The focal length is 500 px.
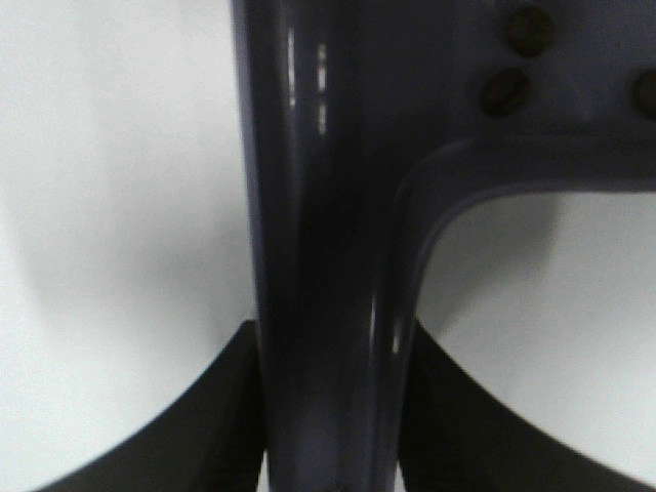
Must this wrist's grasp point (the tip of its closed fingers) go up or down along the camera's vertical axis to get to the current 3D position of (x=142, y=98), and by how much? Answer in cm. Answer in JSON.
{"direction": "up", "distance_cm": 5.7}

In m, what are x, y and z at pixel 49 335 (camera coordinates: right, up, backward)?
(-0.072, -0.029, -0.132)

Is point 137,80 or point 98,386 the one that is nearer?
point 137,80

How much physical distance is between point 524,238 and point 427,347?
38 millimetres

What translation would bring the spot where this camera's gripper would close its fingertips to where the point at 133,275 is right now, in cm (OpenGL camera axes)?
(-4.6, 1.9, -0.2)

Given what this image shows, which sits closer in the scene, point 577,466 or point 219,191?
point 577,466

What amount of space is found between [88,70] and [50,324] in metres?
0.068

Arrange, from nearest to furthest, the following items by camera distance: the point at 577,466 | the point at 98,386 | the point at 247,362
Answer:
the point at 577,466 → the point at 247,362 → the point at 98,386

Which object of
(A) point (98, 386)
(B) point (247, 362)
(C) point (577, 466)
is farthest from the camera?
(A) point (98, 386)

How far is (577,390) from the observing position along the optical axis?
0.450ft

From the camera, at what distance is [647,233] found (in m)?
0.117

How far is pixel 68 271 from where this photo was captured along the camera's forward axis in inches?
4.83

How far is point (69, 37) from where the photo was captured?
3.87 inches

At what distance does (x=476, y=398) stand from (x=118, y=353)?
0.309 feet

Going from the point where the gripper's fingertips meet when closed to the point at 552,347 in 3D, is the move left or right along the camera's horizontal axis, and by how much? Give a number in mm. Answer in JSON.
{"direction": "right", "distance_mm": 58}

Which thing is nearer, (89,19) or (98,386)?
(89,19)

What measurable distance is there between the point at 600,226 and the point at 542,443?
0.064 m

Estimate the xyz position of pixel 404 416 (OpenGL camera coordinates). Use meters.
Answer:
(0.016, -0.040, -0.105)

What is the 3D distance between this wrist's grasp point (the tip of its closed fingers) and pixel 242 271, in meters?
0.029

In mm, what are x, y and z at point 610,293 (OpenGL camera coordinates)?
(68, -17, -123)

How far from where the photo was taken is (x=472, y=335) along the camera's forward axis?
13.1 centimetres

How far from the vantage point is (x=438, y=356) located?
9.8cm

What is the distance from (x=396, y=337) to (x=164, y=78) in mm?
73

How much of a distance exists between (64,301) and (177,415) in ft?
0.214

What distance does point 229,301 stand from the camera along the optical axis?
0.126 metres

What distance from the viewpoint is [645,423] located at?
14.4 centimetres

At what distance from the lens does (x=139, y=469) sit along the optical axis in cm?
6.3
